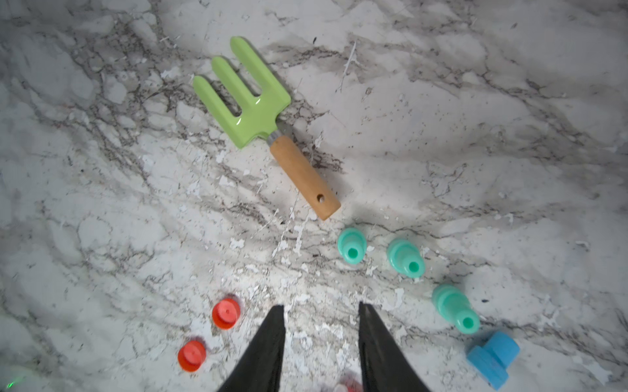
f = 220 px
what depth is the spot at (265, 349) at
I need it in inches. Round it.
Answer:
3in
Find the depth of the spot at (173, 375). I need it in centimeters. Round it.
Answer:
23cm
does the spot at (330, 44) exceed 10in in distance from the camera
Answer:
no
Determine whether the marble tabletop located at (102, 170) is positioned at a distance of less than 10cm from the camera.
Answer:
no
